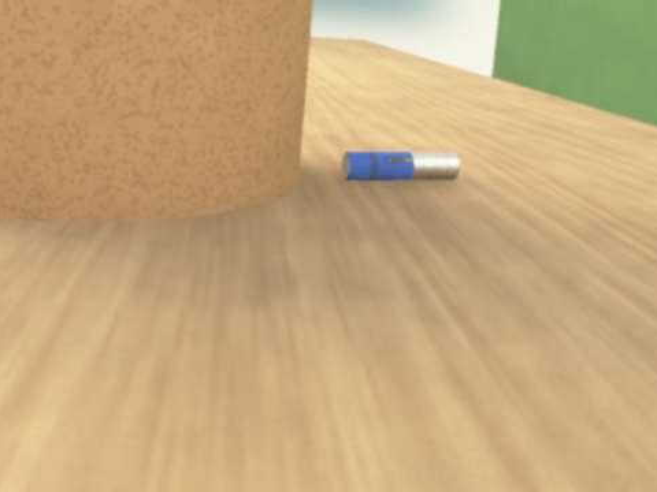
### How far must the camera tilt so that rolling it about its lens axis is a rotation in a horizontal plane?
73°.

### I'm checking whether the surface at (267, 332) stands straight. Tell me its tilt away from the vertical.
90°.

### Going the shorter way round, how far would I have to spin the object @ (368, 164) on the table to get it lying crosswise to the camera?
16°.

